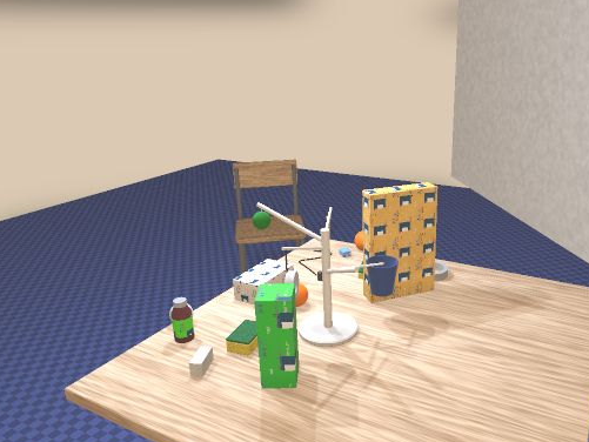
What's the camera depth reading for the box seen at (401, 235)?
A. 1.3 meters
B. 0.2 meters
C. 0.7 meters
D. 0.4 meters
A.

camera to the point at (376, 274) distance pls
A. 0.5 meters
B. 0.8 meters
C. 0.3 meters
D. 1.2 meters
D.

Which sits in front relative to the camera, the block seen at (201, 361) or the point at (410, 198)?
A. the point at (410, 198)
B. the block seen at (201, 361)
B.

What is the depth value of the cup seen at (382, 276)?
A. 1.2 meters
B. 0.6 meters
A.

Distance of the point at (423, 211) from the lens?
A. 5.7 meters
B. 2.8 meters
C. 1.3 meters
C.

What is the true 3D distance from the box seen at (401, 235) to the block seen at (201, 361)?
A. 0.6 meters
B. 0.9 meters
A.

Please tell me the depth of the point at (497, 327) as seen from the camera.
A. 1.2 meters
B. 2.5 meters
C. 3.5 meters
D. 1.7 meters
A.

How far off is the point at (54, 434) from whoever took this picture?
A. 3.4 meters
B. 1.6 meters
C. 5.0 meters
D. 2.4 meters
D.

